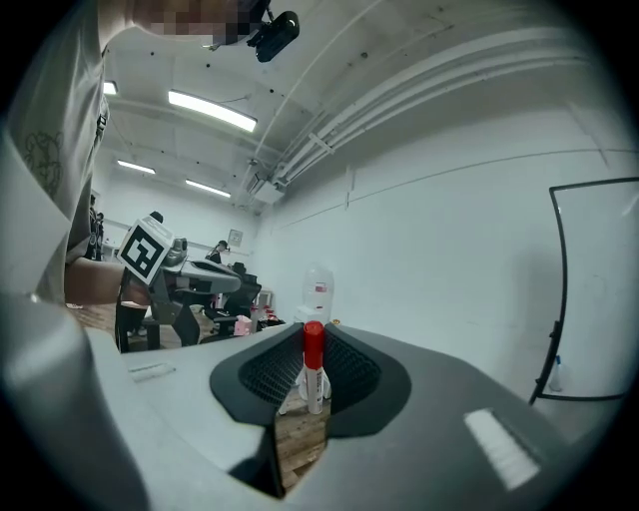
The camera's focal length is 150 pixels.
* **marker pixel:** 314,366
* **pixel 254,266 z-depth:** 15 feet
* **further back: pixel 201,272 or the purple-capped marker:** not visible
